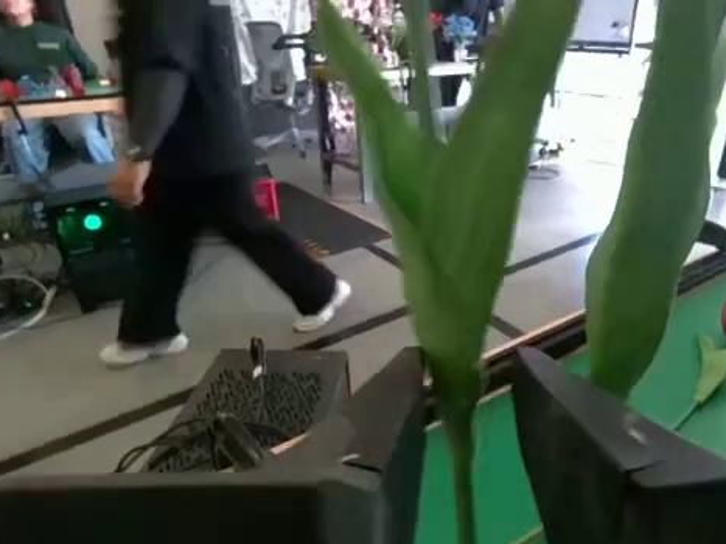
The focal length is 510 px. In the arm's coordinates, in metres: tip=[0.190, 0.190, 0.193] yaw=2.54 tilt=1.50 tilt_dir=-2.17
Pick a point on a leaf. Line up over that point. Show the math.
Leaf: at (659, 212)
Spot straight below the gripper: (468, 372)
Offset right in the image: about 0.033 m
Offset up in the image: about -0.005 m, after correcting for the viewing angle (in raw pixels, the point is above the landing spot)
Image right, in the arm's axes = (cos(yaw), sin(yaw)) = (cos(2.54), sin(2.54)) = (-0.824, 0.566)
Image up, in the arm's axes = (-sin(yaw), cos(yaw)) = (-0.566, -0.824)
Move = offset right * image right + offset up * image up = 0.033 * (-0.824, 0.566) + (-0.005) * (-0.566, -0.824) = (-0.024, 0.023) m
New position = tip + move = (0.190, 0.190) + (-0.024, 0.023) = (0.166, 0.213) m
Length of the move = sqrt((-0.024)^2 + 0.023^2) = 0.033 m
Lined up before moving (within 0.02 m)? 0.033 >= 0.02, so no
